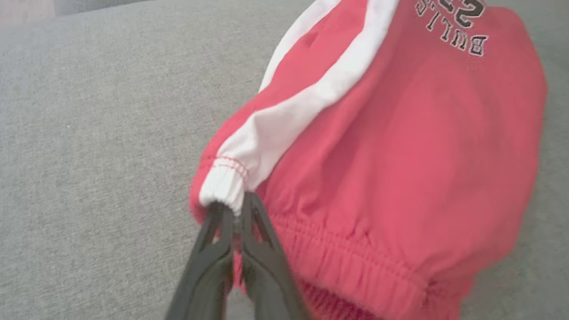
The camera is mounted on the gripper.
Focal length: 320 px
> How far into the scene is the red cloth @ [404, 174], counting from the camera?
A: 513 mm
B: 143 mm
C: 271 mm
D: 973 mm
B
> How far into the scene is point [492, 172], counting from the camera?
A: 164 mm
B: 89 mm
A
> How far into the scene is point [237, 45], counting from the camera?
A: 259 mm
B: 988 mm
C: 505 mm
A
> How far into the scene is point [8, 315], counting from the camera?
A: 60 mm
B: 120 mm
B
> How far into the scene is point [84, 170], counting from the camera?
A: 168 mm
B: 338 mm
A
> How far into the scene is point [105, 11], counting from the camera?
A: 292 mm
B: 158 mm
A
